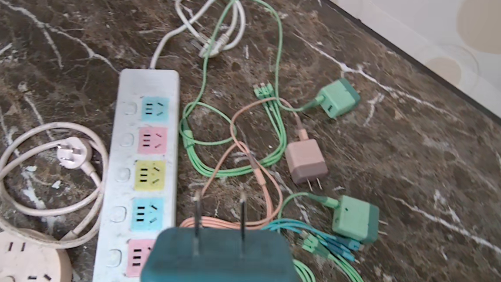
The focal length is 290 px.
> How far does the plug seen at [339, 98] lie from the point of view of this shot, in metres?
It's 0.410 metres away.
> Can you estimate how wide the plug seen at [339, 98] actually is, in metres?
About 0.052 metres across.
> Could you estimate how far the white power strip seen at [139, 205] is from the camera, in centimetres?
Maybe 32.3 centimetres.
